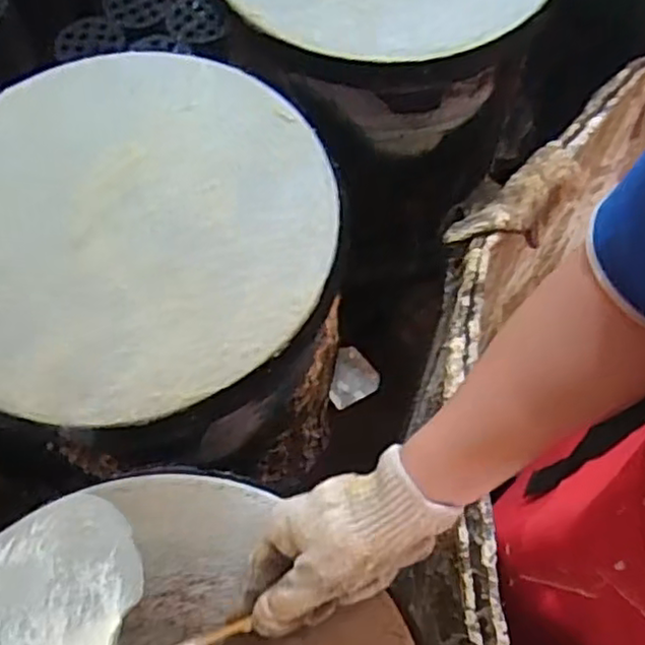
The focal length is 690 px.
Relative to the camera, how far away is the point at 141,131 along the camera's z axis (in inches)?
26.87

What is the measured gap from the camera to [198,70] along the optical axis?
0.727 metres

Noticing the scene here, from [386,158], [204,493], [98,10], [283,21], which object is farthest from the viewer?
[98,10]

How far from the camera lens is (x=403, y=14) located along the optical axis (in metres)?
0.750

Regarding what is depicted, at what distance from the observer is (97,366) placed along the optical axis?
22.61 inches

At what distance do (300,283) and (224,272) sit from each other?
0.215ft

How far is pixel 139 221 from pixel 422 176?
16.52 inches

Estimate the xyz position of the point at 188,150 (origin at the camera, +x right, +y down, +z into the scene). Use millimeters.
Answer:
(-123, -155, 677)

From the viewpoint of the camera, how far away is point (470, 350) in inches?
26.35

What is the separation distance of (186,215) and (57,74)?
0.728 feet

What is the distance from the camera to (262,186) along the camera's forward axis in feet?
2.133

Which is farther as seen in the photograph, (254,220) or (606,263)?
(254,220)

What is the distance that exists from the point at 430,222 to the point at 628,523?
637mm

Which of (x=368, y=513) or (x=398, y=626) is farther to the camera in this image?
(x=398, y=626)

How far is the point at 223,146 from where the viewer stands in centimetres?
67.4

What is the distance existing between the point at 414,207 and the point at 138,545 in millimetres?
631

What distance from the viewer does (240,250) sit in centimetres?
61.9

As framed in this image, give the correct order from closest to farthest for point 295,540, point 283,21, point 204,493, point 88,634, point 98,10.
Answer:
point 295,540 → point 88,634 → point 204,493 → point 283,21 → point 98,10

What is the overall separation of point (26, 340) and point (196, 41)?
2.260ft

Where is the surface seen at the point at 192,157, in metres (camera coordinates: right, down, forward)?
(-0.119, -0.147, 0.673)

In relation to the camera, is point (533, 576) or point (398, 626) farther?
point (533, 576)

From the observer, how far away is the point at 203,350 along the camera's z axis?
577 mm

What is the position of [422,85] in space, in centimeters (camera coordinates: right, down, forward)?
(10.3, -23.7, 75.0)
